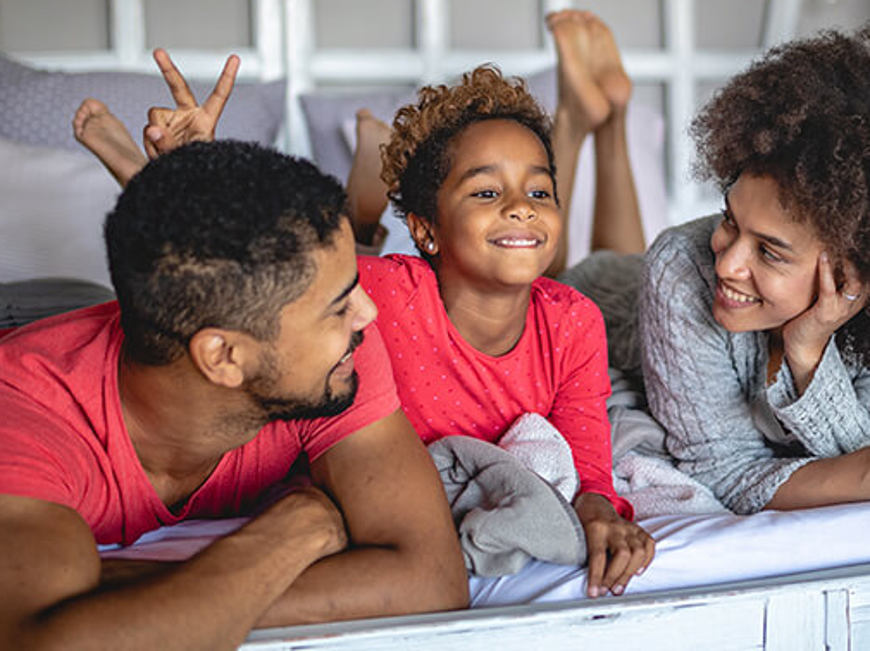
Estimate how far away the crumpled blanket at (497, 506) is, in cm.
119.7
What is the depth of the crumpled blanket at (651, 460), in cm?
152.7
